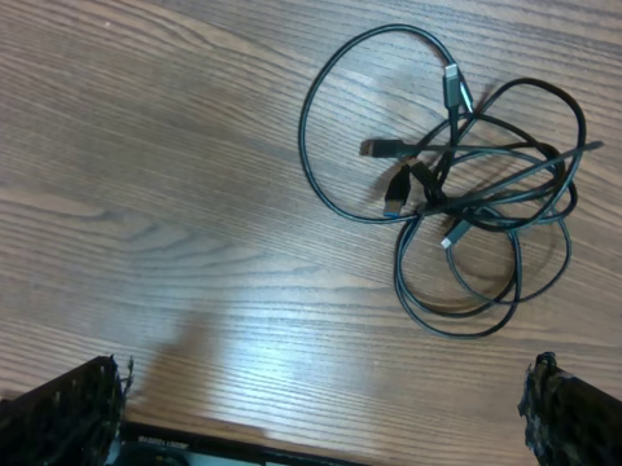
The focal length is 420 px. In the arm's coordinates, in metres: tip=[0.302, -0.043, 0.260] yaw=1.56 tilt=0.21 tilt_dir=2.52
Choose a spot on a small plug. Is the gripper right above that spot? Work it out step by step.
Small plug: at (398, 192)
Where the gripper would land: (289, 182)
Error right in the picture: about 0.084 m
Error up in the picture: about -0.003 m
Picture right, in the arm's axes = (cos(yaw), sin(yaw)) = (cos(1.56), sin(1.56)) = (0.011, 1.000)
Picture up, in the arm's axes = (-sin(yaw), cos(yaw)) = (-1.000, 0.011)
Move = error right * picture right + error up * picture up = 0.084 * (0.011, 1.000) + (-0.003) * (-1.000, 0.011) = (0.004, 0.084) m
Target = tip + move = (0.302, -0.043) + (0.004, 0.084) = (0.306, 0.041) m
Length of the move = sqrt(0.004^2 + 0.084^2) = 0.084 m
Lined up (within 0.02 m)? 0.084 >= 0.02, so no
